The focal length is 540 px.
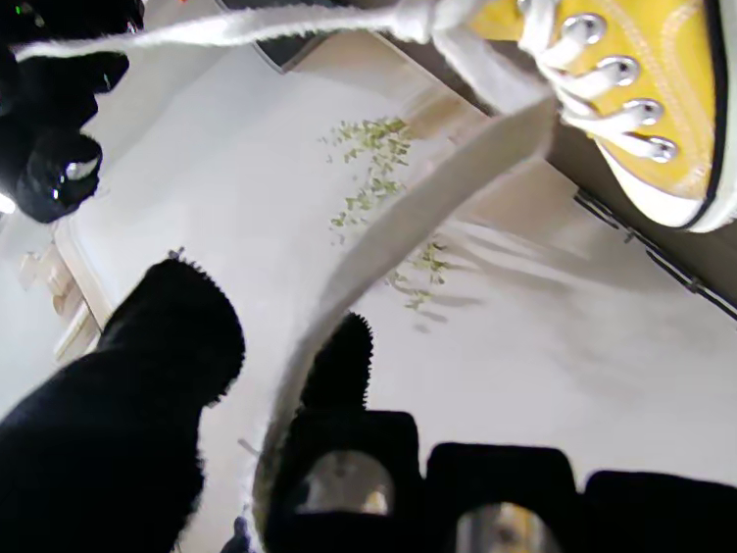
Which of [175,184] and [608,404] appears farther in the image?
[175,184]

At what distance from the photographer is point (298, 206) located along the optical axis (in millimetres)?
642

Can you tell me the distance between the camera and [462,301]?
19.72 inches

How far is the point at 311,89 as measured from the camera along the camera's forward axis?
2.385ft

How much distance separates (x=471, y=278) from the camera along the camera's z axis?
507 millimetres

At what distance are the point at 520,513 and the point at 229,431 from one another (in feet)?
1.716

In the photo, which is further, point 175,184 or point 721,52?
point 175,184

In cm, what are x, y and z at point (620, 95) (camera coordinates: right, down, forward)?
(7.4, -5.2, 16.2)

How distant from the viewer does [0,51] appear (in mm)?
186

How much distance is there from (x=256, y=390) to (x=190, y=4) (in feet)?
2.071

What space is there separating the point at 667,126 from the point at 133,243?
700mm

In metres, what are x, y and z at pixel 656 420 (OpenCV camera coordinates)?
(0.219, 0.109, 0.395)

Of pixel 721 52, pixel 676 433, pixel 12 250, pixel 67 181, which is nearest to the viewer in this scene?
pixel 721 52

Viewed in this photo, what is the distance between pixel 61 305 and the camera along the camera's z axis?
75.1 centimetres

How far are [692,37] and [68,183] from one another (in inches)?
8.31

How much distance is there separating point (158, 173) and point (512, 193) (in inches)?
19.73

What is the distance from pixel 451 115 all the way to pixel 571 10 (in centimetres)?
49.0

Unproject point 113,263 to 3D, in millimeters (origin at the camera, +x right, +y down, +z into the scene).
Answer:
(-346, -16, 735)

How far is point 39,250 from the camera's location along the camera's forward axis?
81.5cm

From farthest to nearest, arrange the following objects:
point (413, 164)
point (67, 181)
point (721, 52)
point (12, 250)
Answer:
point (12, 250) → point (413, 164) → point (67, 181) → point (721, 52)

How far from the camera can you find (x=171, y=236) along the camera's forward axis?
71.1cm

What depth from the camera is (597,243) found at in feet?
1.561
